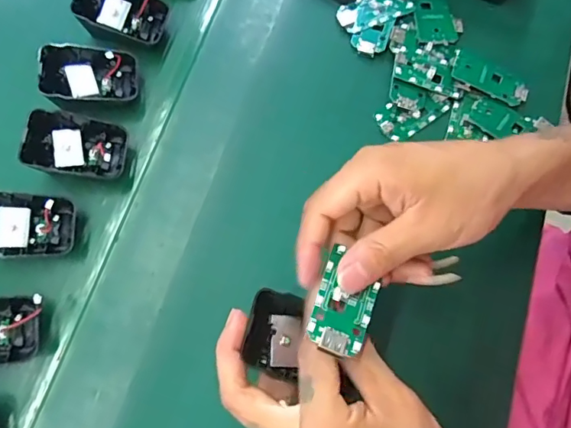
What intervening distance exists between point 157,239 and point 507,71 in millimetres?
308

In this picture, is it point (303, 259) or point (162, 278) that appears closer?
point (303, 259)

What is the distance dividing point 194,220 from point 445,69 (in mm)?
234

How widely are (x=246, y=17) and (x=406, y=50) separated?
0.440 ft

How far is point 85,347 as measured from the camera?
0.33 m

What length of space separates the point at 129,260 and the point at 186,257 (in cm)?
4.0

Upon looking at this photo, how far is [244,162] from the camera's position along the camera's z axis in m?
0.37

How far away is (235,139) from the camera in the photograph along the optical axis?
370 mm

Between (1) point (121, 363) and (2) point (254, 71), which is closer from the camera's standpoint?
(1) point (121, 363)

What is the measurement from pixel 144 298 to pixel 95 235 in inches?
2.66

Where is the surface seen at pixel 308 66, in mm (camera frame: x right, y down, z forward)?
(19, -121, 391)

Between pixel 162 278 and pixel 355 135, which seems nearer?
pixel 162 278

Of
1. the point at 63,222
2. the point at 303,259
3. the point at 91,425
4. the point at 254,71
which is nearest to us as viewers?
the point at 303,259

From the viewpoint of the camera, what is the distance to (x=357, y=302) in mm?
269

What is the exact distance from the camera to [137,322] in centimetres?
33.4

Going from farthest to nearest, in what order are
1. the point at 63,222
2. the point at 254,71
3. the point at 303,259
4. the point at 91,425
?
the point at 254,71, the point at 63,222, the point at 91,425, the point at 303,259

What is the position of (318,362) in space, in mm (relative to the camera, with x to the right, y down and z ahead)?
(16, 75, 251)

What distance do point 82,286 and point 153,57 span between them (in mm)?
193

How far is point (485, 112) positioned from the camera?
38.8cm

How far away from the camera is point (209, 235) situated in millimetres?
361

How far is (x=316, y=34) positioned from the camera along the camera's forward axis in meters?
0.40

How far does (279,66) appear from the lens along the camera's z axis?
15.35 inches

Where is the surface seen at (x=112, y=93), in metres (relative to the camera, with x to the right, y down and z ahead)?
(-0.134, -0.094, 0.368)
